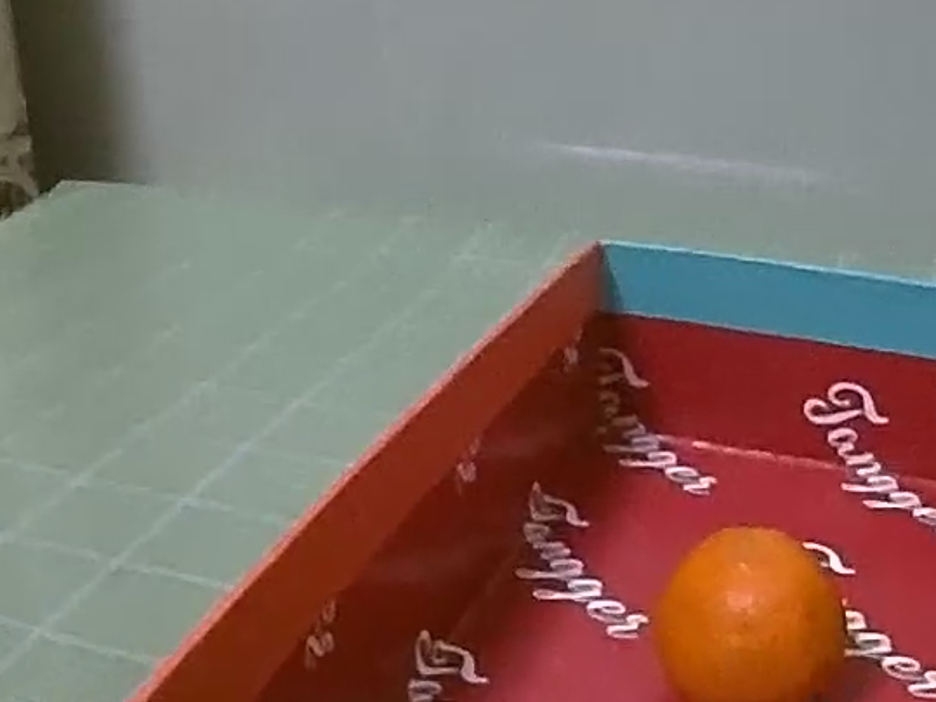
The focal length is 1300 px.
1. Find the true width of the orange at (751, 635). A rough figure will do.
Roughly 38mm.
